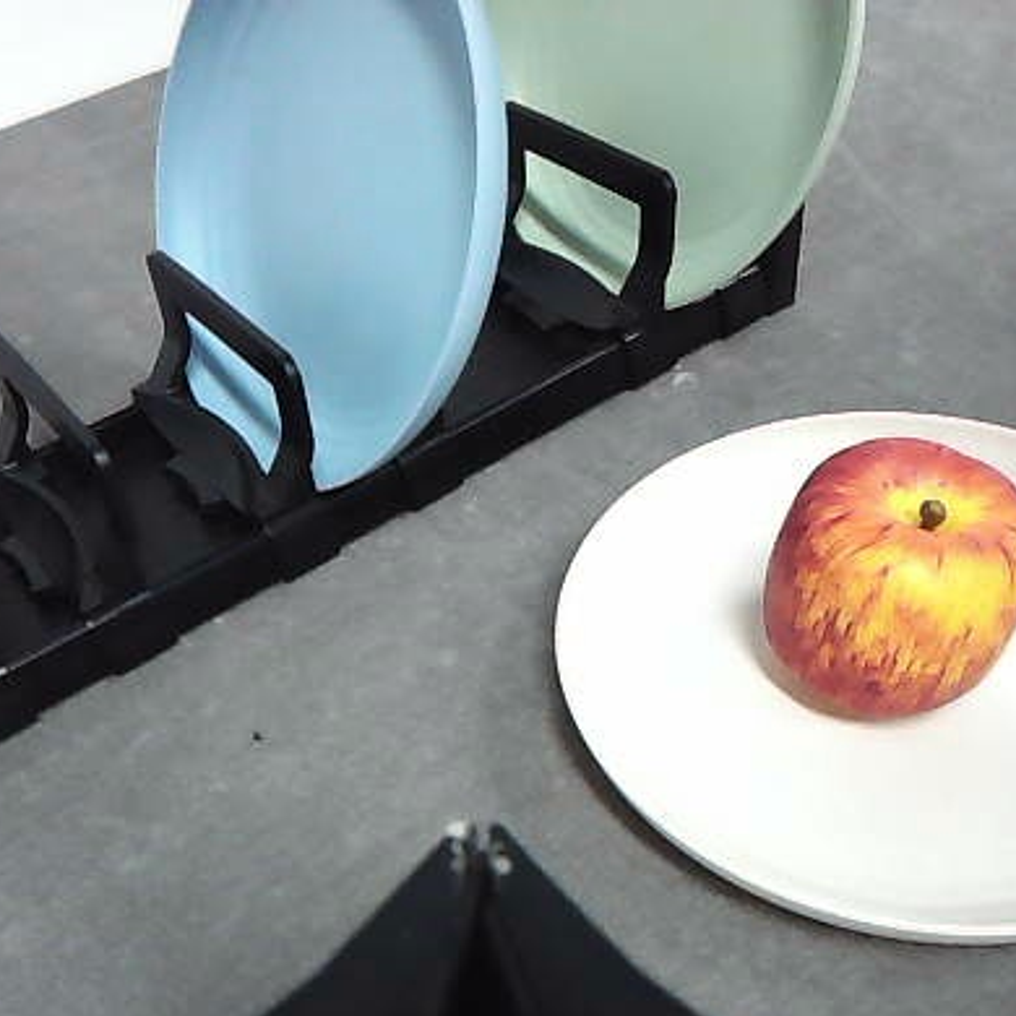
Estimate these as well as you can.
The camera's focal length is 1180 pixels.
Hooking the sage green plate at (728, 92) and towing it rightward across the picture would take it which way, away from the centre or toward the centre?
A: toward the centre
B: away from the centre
B: away from the centre
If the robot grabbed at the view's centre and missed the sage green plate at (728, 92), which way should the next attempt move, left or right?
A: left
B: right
B: right
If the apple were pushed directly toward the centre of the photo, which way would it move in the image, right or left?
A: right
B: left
B: left
